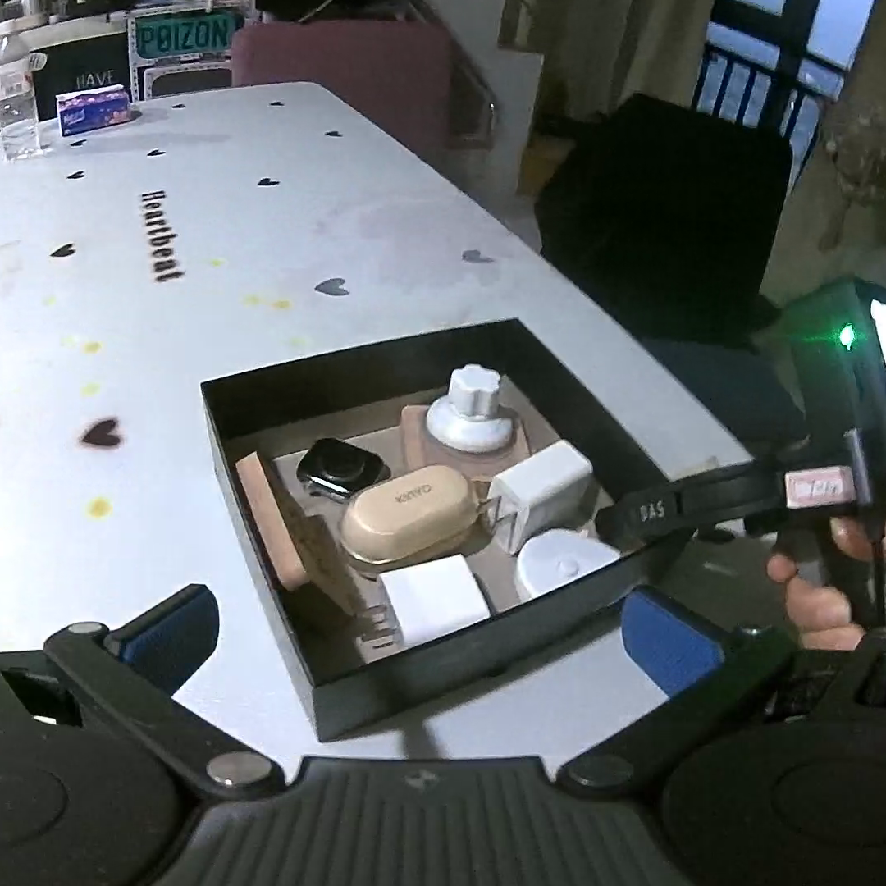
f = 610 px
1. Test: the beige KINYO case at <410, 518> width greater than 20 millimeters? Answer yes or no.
Yes.
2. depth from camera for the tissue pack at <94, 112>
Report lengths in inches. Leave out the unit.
29.5
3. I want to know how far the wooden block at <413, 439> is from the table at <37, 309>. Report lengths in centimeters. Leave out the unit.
34.9
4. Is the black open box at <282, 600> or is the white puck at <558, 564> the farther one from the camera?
white puck
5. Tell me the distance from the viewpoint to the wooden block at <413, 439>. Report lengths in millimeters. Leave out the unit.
352
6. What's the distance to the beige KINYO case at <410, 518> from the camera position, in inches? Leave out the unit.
11.3
